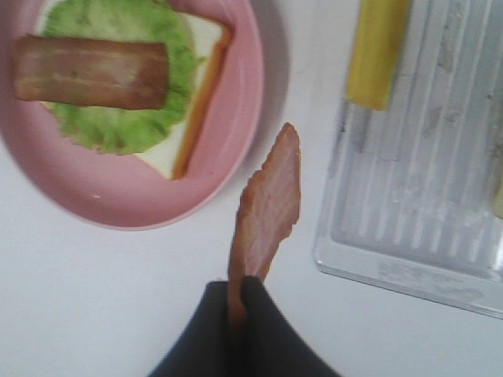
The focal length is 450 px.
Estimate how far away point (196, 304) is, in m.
0.34
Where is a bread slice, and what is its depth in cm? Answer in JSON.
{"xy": [168, 157], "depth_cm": 30.4}
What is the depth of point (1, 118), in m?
0.33
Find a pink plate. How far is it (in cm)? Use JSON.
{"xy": [113, 190], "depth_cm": 33.8}
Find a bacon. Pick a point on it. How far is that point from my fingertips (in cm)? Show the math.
Where the fingertips would meet: pixel (226, 311), depth ~ 12.0 cm
Bacon: pixel (75, 71), depth ~ 30.5 cm
Ahead = object depth - fingertip depth = 30.5 - 12.0 = 18.5 cm
Right of the fingertips ~ -10.0 cm
Down from the fingertips ~ -11.4 cm
Distance = sqrt(ahead**2 + right**2 + down**2) = sqrt(18.5**2 + (-10.0)**2 + (-11.4)**2) = 23.9 cm
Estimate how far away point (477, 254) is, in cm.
28.4
